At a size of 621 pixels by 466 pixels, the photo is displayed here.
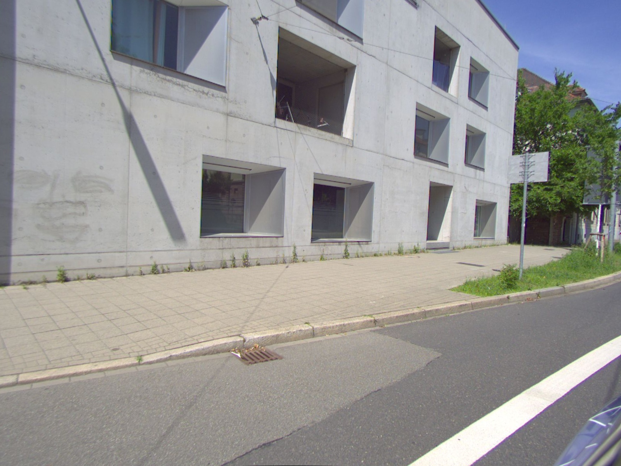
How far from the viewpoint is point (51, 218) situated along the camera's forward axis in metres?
6.91

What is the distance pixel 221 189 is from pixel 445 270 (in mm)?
7810

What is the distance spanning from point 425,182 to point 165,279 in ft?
41.3

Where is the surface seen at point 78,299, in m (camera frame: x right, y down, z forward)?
(-3.70, 1.02, 5.98)

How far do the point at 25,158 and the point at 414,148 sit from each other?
13615mm

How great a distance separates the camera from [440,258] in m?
14.7

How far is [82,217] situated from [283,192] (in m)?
5.33

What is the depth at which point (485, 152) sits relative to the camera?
21.9m

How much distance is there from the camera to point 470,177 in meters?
20.5

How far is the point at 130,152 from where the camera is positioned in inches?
310

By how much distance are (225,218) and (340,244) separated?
14.4 ft

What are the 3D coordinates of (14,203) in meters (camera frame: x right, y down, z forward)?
(-5.18, -0.50, 6.51)

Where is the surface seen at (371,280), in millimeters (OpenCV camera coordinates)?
(1419, 1064, 9124)

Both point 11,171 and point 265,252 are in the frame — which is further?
point 265,252

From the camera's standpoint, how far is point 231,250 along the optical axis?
32.4 feet

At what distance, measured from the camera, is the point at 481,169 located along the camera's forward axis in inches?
844

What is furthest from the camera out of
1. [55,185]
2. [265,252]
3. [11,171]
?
[265,252]

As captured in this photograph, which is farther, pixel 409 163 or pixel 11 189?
pixel 409 163

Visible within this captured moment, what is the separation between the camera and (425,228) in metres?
17.3

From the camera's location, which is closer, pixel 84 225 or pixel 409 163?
pixel 84 225

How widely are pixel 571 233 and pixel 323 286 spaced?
1218 inches

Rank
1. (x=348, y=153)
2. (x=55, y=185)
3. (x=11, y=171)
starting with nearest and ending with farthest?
(x=11, y=171)
(x=55, y=185)
(x=348, y=153)

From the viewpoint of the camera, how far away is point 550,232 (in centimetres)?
2823
